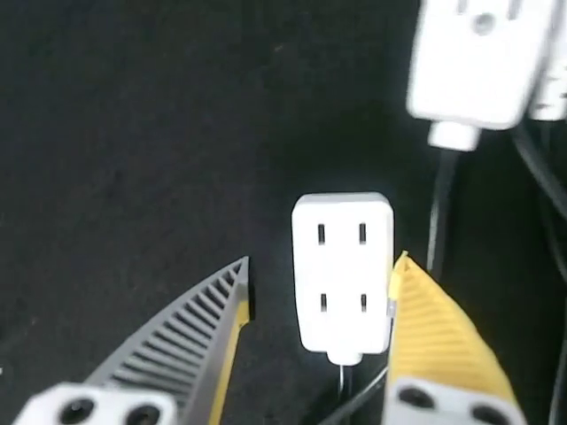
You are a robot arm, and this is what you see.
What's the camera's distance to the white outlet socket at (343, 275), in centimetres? 11.4 centimetres
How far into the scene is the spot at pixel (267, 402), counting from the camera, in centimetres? 15.7 centimetres
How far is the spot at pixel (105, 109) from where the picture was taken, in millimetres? 143 millimetres
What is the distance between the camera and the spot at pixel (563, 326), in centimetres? 13.6 centimetres
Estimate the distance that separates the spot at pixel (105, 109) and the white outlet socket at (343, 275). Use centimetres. 10.0 centimetres
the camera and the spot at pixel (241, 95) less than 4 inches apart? no
